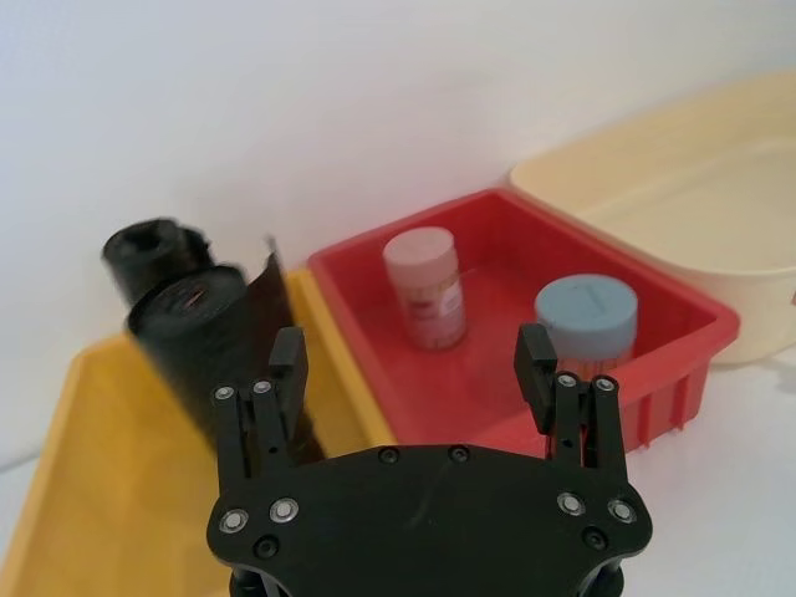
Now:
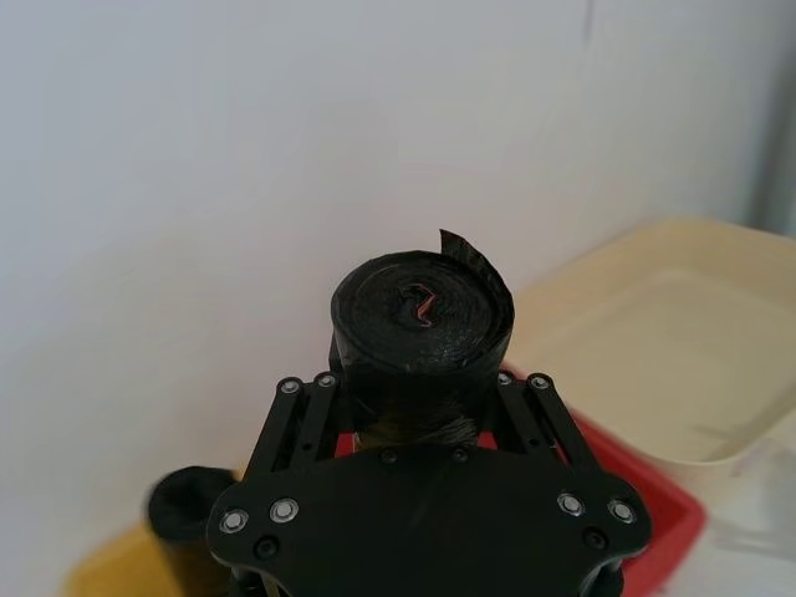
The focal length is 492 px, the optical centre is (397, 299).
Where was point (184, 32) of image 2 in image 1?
out of view
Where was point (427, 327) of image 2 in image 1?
moved
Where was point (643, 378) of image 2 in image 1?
[722, 245]
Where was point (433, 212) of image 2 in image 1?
[469, 29]
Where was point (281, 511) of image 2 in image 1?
on the gripper
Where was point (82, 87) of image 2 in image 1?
out of view
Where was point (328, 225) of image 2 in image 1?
[346, 26]
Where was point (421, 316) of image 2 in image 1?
moved
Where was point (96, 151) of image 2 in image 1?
out of view
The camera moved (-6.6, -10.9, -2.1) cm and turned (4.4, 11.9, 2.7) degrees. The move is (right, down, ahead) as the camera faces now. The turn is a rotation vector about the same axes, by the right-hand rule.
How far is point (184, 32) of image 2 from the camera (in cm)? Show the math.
In image 1: out of view, so can't triangulate
Estimated depth ≈ 26.4 cm
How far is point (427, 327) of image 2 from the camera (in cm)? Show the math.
In image 1: it moved, so can't triangulate
Estimated depth ≈ 13.7 cm
